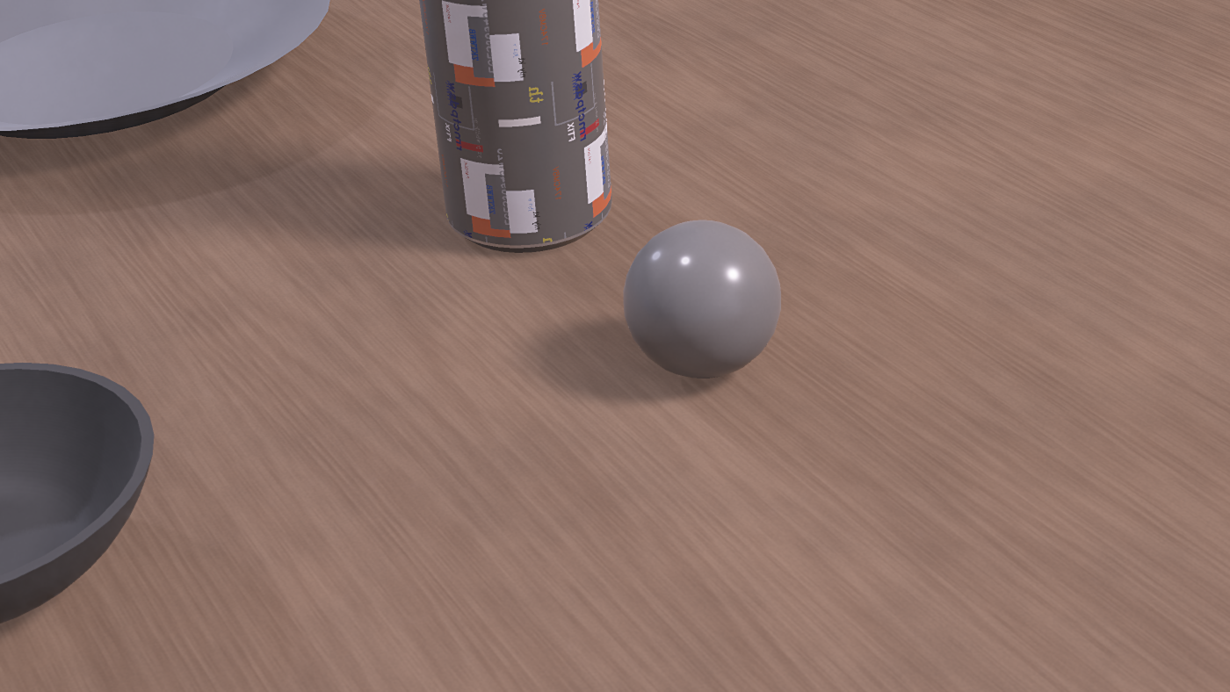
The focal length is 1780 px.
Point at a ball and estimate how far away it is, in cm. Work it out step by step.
Location: (702, 299)
Endpoints: (646, 244), (757, 355)
Size in pixels = sqrt((757 - 646)**2 + (355 - 244)**2) = 157 px
Real size ~ 4.2 cm
Distance = focal length * real size / size in pixels = 1780 * 4.2 / 157 = 47.6 cm
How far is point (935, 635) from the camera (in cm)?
39.7
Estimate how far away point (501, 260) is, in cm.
55.0
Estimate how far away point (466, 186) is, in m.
0.54
